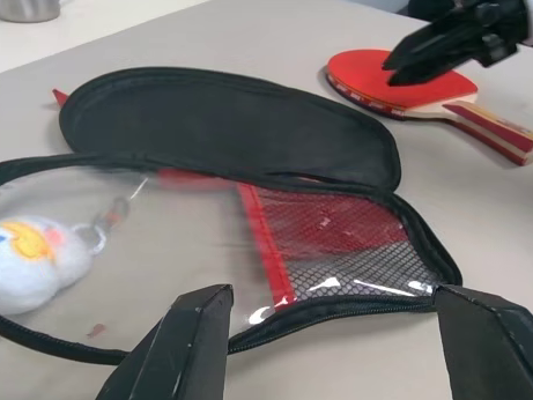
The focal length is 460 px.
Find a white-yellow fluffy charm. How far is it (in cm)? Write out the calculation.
Position in the image: (7, 249)
Opposite edges: (16, 218), (30, 309)
Apparent size = sqrt((30 - 16)**2 + (309 - 218)**2) = 92 px
True size ~ 4.4 cm
Distance from the camera = focal length * true size / apparent size = 460 * 4.4 / 92 = 22.0 cm
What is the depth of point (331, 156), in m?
0.372
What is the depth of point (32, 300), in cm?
21.4
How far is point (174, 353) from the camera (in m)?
0.068
